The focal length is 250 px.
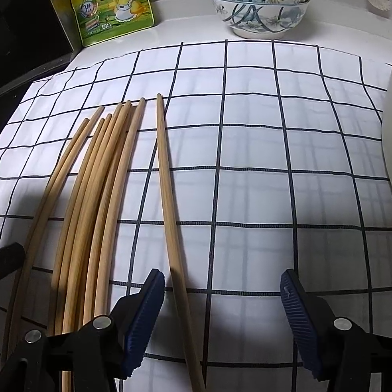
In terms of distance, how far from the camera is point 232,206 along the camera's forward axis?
14.7cm

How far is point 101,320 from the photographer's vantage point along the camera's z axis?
7.5cm

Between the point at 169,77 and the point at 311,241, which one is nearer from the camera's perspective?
the point at 311,241

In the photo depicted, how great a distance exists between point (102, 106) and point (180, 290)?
0.185m

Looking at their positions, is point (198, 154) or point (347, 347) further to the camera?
point (198, 154)

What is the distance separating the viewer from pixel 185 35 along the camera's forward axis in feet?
0.928

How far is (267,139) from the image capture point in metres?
0.168

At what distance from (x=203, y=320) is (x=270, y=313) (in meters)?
0.036

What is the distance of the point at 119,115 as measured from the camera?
20.2 cm

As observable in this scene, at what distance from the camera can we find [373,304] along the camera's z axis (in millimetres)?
104

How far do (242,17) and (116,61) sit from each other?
0.148m

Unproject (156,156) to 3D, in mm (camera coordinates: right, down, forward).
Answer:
(-29, -29, 176)

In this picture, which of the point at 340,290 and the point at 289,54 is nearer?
the point at 340,290

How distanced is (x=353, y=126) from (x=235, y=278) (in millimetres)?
154

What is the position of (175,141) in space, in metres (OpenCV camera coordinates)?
(-0.015, -0.041, 0.179)

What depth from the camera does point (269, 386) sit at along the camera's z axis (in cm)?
9.4

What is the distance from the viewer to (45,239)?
0.159 meters
